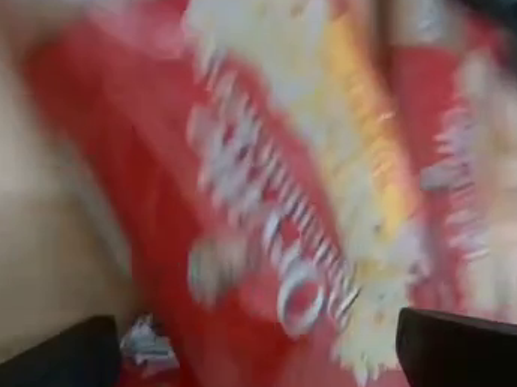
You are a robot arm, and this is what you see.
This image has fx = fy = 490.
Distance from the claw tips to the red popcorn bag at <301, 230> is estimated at 3 cm.
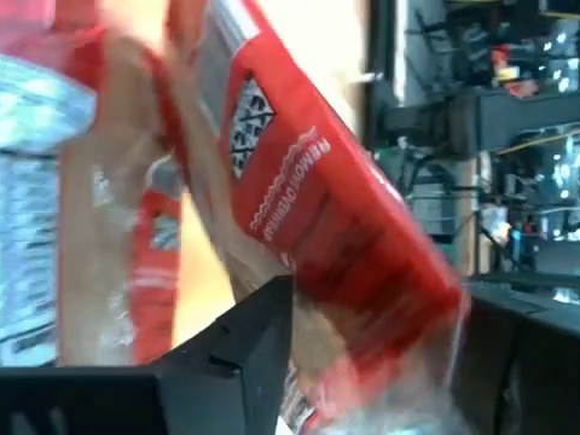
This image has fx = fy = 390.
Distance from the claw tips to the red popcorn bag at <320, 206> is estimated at 3 cm.
